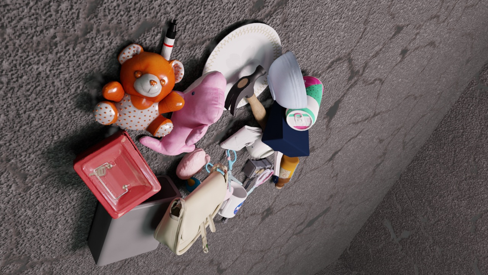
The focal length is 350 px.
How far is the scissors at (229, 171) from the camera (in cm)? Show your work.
Opposite edges: (209, 162), (230, 191)
True size across the view ≈ 10.7 cm
Size in pixels = √((230 − 209)² + (191 − 162)²) = 36 px
Depth = focal length × true size ÷ size in pixels = 350 × 10.7 ÷ 36 = 104.0 cm
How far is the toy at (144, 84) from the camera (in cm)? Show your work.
Opposite edges: (160, 54), (129, 129)
True size across the view ≈ 16.2 cm
Size in pixels = √((160 − 129)² + (129 − 54)²) = 81 px
Depth = focal length × true size ÷ size in pixels = 350 × 16.2 ÷ 81 = 70.0 cm
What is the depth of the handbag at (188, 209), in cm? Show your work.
Opposite edges: (213, 165), (182, 254)
True size across the view ≈ 25.3 cm
Size in pixels = √((213 − 182)² + (254 − 165)²) = 94 px
Depth = focal length × true size ÷ size in pixels = 350 × 25.3 ÷ 94 = 94.2 cm
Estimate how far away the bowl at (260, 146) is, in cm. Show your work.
Opposite edges: (251, 156), (267, 145)
True size across the view ≈ 6.3 cm
Size in pixels = √((267 − 251)² + (156 − 145)²) = 19 px
Depth = focal length × true size ÷ size in pixels = 350 × 6.3 ÷ 19 = 116.1 cm
